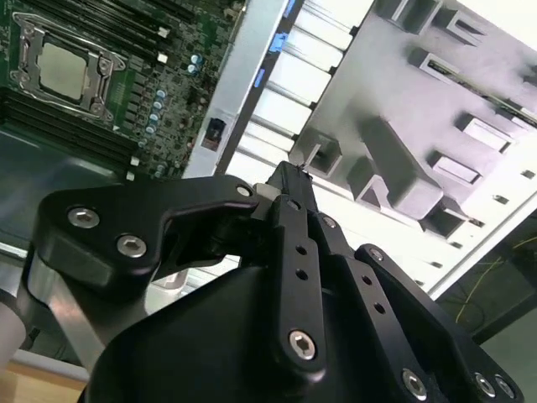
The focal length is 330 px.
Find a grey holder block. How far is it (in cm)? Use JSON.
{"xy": [413, 16], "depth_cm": 27.9}
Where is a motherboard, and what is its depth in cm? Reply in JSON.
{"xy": [109, 81], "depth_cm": 32.0}
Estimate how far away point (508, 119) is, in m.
0.322
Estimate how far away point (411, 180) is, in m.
0.232
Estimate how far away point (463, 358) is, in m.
0.083
